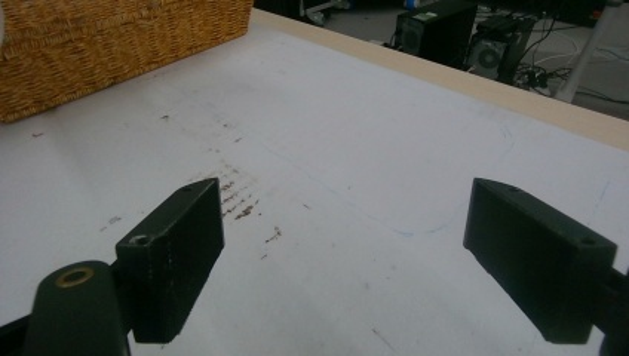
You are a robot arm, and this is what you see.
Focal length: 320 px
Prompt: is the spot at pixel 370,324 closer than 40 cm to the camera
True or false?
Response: True.

